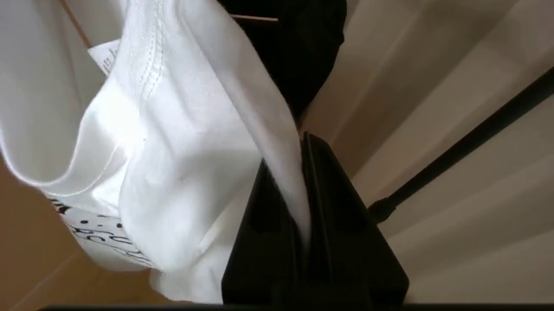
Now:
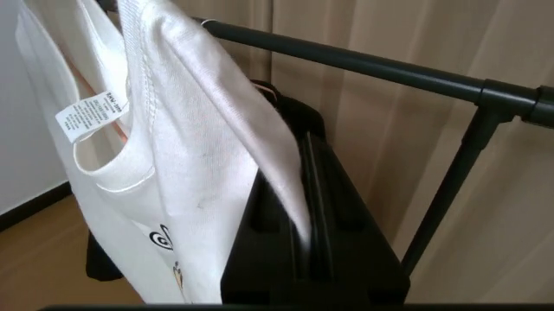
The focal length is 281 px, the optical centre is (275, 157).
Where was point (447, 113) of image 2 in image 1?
[488, 27]
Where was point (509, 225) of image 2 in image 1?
[488, 154]
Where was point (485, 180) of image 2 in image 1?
[489, 108]
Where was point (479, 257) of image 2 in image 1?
[443, 179]
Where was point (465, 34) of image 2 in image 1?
out of view
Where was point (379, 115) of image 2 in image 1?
[408, 14]
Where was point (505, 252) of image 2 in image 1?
[471, 177]
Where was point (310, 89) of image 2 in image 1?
out of view
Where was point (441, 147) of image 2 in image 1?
[461, 66]
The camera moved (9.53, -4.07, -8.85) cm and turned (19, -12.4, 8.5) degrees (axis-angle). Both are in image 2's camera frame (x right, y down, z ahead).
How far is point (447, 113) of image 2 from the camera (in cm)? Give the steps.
Match in image 1: (488, 27)
Lens distortion: small
Without the rotation = (488, 27) rotated by (-19, 12.4, -8.5) degrees = (549, 78)
Shift in x = 549 - 447 = 102 px
Pixels from centre = 549 - 275 = 274 px
Depth = (focal length · move right - pixels from centre · move ahead) / shift = (281 · 9.53 - 274 · (-8.85)) / 102 = (2677.93 - (-2424.9)) / 102 = 5102.83 / 102 = 50.0 cm
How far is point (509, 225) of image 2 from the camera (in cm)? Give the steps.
Match in image 1: (488, 154)
Lens distortion: small
Without the rotation = (488, 154) rotated by (-19, 12.4, -8.5) degrees = (620, 214)
Shift in x = 620 - 509 = 111 px
Pixels from centre = 620 - 275 = 345 px
Depth = (focal length · move right - pixels from centre · move ahead) / shift = (281 · 9.53 - 345 · (-8.85)) / 111 = (2677.93 - (-3053.25)) / 111 = 5731.18 / 111 = 51.6 cm
